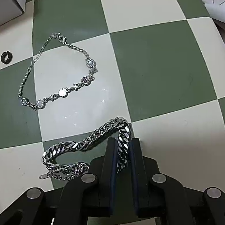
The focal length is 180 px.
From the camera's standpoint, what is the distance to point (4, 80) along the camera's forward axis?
0.494ft

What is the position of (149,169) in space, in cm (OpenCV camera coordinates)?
(1.9, 3.0, 8.7)

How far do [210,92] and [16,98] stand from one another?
169 millimetres

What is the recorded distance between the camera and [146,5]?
145mm

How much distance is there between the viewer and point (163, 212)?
63 millimetres

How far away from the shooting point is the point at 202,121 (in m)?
0.128

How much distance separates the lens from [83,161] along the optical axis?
0.134 m

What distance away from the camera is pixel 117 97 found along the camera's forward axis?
0.137 m

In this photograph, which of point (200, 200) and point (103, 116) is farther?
point (103, 116)

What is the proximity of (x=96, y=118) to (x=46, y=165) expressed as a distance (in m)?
0.058

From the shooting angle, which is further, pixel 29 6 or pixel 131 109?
pixel 29 6

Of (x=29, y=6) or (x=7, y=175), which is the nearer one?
(x=7, y=175)

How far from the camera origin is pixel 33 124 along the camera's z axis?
0.142 meters

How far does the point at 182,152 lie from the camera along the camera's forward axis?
12.7cm

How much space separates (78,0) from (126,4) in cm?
5.1

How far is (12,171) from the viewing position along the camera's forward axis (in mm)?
139

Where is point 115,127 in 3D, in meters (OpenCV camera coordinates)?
(0.002, 0.011, 0.133)

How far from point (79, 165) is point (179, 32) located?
141 mm

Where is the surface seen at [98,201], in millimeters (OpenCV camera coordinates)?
(-6, 38, 69)

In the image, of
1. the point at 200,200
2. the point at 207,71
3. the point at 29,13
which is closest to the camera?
the point at 200,200

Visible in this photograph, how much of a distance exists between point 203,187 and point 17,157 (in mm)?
160

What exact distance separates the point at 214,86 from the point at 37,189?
0.144 m

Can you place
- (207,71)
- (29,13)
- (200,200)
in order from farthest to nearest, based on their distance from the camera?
(29,13), (207,71), (200,200)
